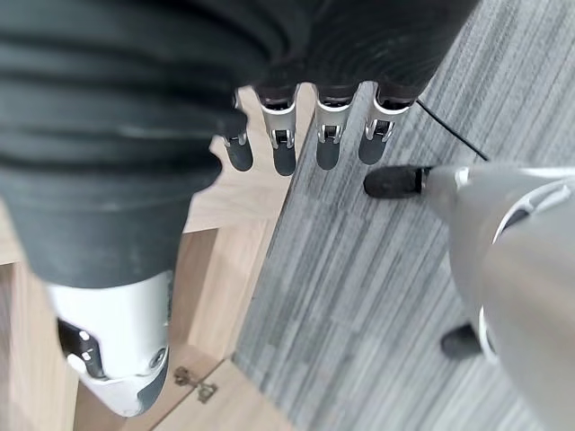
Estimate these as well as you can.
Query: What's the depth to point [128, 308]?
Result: Around 6.6 cm.
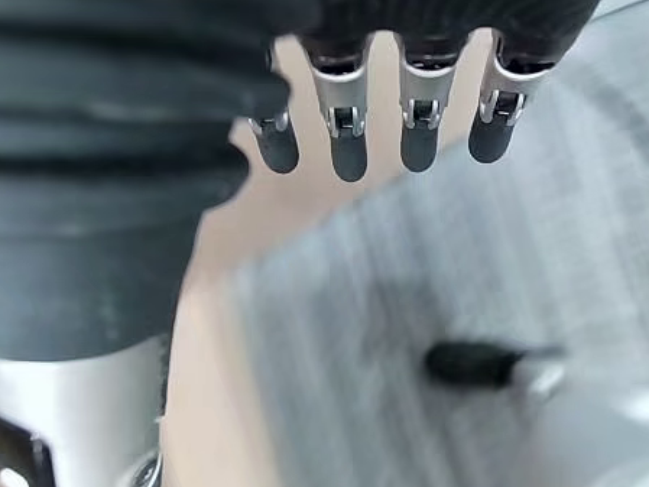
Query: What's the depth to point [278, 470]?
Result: Around 63.3 cm.
